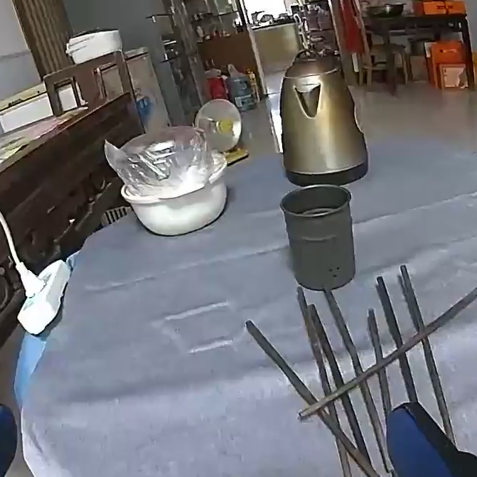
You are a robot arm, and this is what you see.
- Sweeping your eyes across from the right edge, would the empty-looking dull metal cylindrical holder at pixel 318,238 be seen before or after the midpoint?
= before
- In photo terms, if a rope tied to the empty-looking dull metal cylindrical holder at pixel 318,238 is pulled rightwards, does the empty-looking dull metal cylindrical holder at pixel 318,238 move toward the centre or away from the centre?
= away from the centre
